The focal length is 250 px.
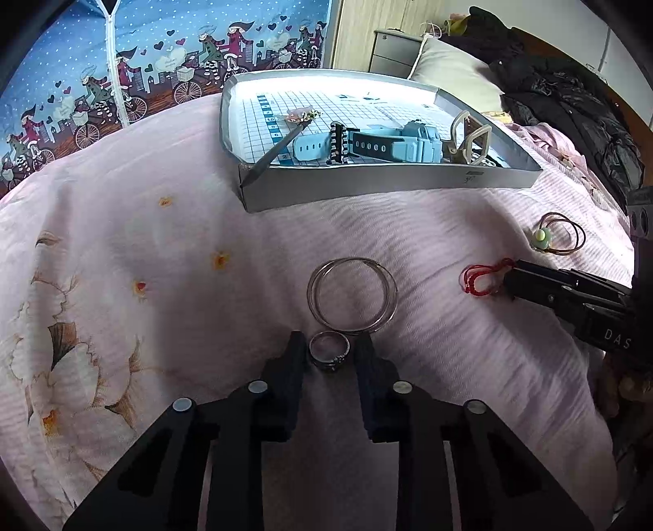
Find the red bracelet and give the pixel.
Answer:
[476,282]

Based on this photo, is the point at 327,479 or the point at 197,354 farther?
the point at 197,354

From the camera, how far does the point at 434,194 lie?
0.183m

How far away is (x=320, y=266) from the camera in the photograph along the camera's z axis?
5.36 inches

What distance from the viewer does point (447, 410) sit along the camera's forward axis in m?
0.066

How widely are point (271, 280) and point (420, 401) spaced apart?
0.089m

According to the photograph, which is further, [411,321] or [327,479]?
[411,321]

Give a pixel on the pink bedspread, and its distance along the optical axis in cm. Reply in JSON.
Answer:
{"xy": [163, 266], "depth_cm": 11.3}

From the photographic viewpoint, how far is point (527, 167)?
0.234 m

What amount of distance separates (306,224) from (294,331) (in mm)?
69

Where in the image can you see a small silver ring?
(332, 362)

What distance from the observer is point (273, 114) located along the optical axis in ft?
0.744

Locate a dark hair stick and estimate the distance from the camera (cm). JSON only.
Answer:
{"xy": [278, 149], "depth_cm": 13.2}

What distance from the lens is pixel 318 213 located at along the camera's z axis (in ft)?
0.507

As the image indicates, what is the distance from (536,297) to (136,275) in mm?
234

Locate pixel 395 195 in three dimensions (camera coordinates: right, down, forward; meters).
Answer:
(0.050, -0.059, 0.174)

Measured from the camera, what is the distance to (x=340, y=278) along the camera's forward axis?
0.134 m

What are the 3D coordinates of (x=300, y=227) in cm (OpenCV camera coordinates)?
(-1.7, -2.9, 14.8)

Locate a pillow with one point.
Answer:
(449, 70)

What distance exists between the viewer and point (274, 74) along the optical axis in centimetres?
25.4

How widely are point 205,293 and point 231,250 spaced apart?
2.9 cm

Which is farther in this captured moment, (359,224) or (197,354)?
(359,224)
